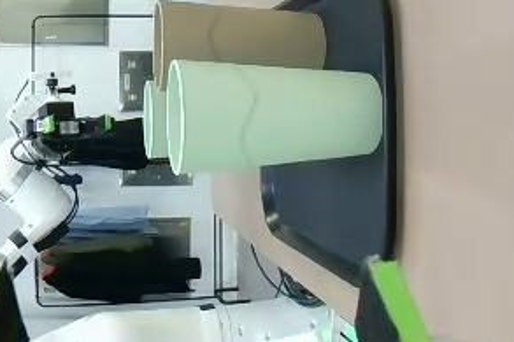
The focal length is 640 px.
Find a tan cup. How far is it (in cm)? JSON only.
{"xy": [190, 30], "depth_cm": 56.1}
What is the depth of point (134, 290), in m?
4.100
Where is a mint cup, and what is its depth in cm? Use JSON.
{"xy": [239, 118], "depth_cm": 44.7}
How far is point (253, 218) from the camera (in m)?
0.868
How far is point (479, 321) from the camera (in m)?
0.337
